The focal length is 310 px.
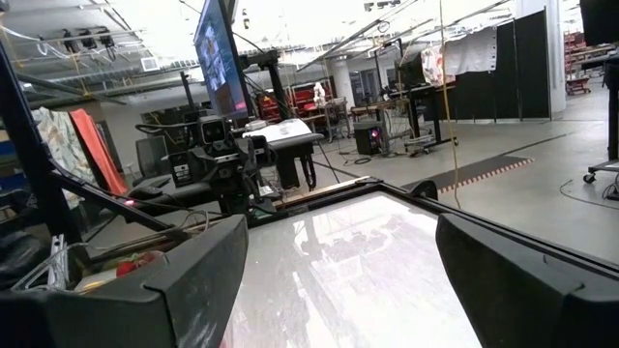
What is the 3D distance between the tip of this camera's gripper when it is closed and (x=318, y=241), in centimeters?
51.1

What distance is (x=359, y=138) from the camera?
209.59 inches

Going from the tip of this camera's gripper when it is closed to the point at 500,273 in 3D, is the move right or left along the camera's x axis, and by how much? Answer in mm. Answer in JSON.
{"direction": "right", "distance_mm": 37}

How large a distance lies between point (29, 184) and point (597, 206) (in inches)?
129.53

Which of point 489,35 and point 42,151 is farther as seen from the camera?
point 489,35

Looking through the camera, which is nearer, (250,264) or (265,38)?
(250,264)

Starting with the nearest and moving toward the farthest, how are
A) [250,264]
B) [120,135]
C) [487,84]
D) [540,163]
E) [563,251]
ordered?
[563,251]
[250,264]
[540,163]
[120,135]
[487,84]

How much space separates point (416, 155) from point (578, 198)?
2468 millimetres

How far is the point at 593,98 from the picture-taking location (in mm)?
5805

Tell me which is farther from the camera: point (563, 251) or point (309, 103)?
point (309, 103)

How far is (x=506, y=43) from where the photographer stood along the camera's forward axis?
5.382 meters

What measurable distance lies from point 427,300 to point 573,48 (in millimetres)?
7059

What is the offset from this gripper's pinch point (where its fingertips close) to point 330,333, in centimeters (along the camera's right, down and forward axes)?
(1.0, 16.2, 24.8)

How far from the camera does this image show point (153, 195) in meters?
1.050

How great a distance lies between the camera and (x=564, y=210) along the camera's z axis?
95.28 inches

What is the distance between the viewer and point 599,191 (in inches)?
102.68

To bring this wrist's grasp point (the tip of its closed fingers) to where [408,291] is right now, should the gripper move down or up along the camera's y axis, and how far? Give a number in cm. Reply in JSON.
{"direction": "down", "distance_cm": 13.0}

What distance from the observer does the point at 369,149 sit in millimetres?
5287

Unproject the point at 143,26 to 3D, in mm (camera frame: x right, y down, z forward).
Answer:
(-2610, -2305, 4779)

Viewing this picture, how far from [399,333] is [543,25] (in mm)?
6487

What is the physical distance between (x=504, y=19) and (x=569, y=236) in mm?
4783

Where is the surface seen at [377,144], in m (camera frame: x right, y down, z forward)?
(1.094, -0.525, 5.254)

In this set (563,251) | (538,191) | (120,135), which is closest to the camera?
(563,251)

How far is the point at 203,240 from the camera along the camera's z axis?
3.33 inches

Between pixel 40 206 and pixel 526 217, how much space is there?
9.472ft

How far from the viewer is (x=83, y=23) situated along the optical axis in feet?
15.052

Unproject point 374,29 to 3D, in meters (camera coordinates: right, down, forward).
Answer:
(1.100, -2.588, 5.499)
